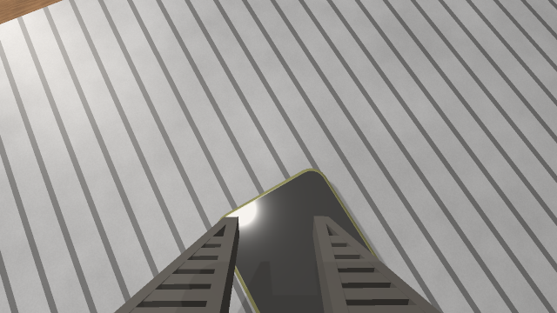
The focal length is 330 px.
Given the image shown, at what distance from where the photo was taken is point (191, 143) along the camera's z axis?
20.5cm

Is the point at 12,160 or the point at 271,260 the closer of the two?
the point at 271,260

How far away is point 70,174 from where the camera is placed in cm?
19.8

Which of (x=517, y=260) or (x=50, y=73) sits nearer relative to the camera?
(x=517, y=260)

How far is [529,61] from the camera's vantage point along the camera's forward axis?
0.228m

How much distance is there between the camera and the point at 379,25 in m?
0.234

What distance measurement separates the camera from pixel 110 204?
19.3 cm

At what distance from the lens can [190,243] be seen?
0.615 feet

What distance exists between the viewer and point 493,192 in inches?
7.86

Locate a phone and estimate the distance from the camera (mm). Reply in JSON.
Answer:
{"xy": [287, 243], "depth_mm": 181}

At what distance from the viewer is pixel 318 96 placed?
8.51 inches

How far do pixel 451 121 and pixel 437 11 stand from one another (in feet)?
0.281

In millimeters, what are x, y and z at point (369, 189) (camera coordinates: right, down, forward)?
(55, 20, 199)

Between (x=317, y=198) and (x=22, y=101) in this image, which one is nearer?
(x=317, y=198)

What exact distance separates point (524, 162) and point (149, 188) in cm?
23.1

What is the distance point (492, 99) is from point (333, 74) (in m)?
0.106

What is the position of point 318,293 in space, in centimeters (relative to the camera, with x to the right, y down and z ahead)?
(2.1, 7.2, 17.3)

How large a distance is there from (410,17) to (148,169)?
0.207 m
